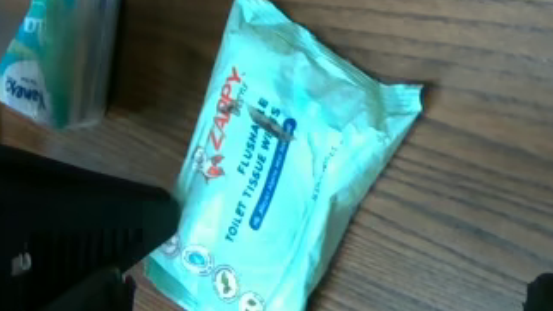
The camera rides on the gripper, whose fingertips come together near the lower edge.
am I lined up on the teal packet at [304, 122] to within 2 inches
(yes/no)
yes
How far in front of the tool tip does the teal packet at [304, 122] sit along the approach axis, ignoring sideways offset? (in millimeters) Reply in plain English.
Along the tool axis, the teal packet at [304, 122] sits beyond the tool tip by 91 millimeters.
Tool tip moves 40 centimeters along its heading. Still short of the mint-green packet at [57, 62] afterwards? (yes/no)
no
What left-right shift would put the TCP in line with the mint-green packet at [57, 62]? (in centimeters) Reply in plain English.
The left/right gap between the gripper fingers and the mint-green packet at [57, 62] measures 12 centimeters to the left.
